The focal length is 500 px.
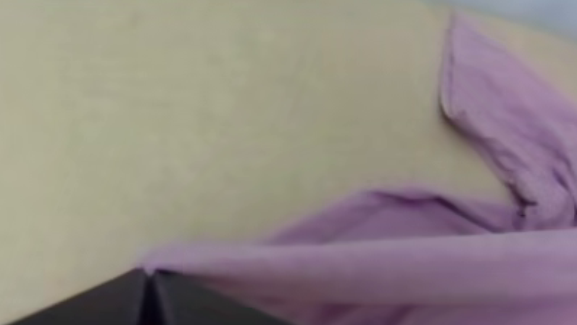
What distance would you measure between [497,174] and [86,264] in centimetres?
31.2

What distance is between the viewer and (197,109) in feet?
1.060

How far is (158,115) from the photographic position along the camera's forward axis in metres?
0.312

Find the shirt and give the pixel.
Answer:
(416, 273)

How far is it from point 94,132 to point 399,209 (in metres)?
0.206

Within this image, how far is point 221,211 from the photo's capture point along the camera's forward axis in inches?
11.56

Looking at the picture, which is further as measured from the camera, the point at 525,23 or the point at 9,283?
the point at 525,23

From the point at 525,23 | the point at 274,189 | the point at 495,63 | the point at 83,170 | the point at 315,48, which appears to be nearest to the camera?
the point at 83,170

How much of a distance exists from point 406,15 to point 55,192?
0.338 meters

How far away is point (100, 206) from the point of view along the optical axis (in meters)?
0.271

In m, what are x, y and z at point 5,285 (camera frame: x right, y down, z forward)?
(-0.149, 0.068, 0.232)

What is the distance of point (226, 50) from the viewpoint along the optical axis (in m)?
0.355

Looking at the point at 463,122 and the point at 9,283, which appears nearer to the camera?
the point at 9,283

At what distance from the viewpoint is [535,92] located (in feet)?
1.490

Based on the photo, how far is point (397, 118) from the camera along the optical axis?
37.4 cm

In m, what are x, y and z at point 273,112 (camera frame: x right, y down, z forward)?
(-0.010, -0.034, 0.340)

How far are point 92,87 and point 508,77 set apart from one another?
0.373 metres

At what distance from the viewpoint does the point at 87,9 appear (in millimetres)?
337
